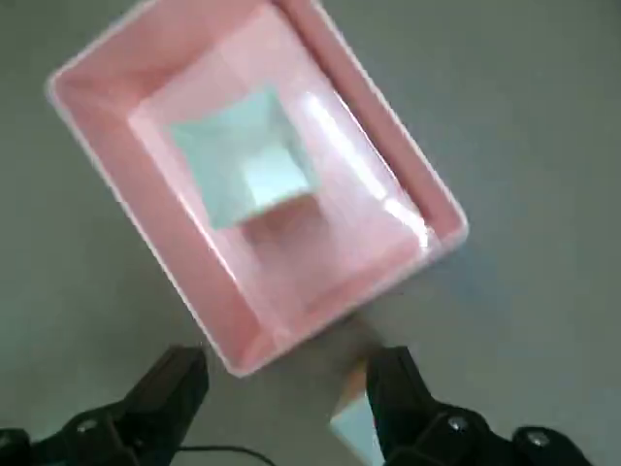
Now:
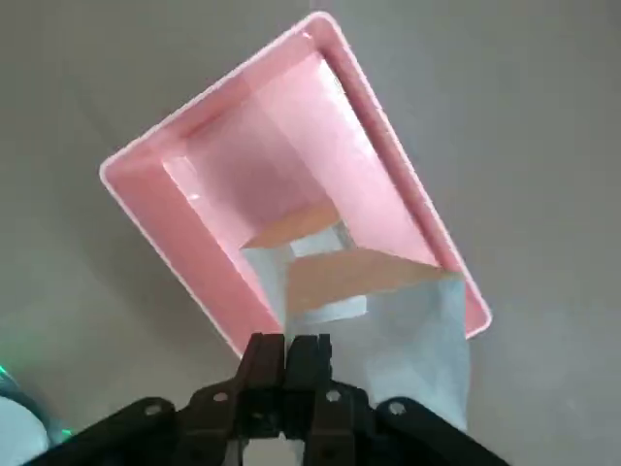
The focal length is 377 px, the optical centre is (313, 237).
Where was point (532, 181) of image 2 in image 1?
[506, 111]
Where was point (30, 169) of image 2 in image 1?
[10, 137]
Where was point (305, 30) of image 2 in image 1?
out of view
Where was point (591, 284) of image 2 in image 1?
[605, 229]
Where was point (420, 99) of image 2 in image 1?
[376, 39]
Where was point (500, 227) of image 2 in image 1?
[481, 165]
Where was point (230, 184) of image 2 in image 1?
hidden
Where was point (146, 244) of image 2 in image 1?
[108, 207]
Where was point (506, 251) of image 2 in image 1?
[494, 193]
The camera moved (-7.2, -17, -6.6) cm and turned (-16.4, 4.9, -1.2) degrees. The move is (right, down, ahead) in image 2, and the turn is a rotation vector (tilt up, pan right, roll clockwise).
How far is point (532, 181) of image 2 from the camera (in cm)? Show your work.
Match in image 1: (506, 111)
Lens distortion: small
With the camera's turn undone = (506, 111) rotated by (16.4, -4.9, 1.2) degrees = (496, -12)
Disparity in y = -12 - 181 = -193 px
Pixels from centre = -12 - 237 = -249 px
Depth = (focal length * move down - pixels from centre * move ahead) / disparity = (377 * (-17) - (-249) * (-6.6)) / (-193) = (-6409 - 1643.4) / (-193) = -8052.4 / (-193) = 41.7 cm
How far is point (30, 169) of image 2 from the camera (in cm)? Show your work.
Match in image 1: (10, 137)
Lens distortion: small
With the camera's turn undone = (10, 137) rotated by (16.4, -4.9, 1.2) degrees = (-93, -16)
Disparity in y = -16 - 169 = -185 px
Pixels from centre = -16 - 237 = -253 px
Depth = (focal length * move down - pixels from centre * move ahead) / disparity = (377 * (-17) - (-253) * (-6.6)) / (-185) = (-6409 - 1669.8) / (-185) = -8078.8 / (-185) = 43.7 cm
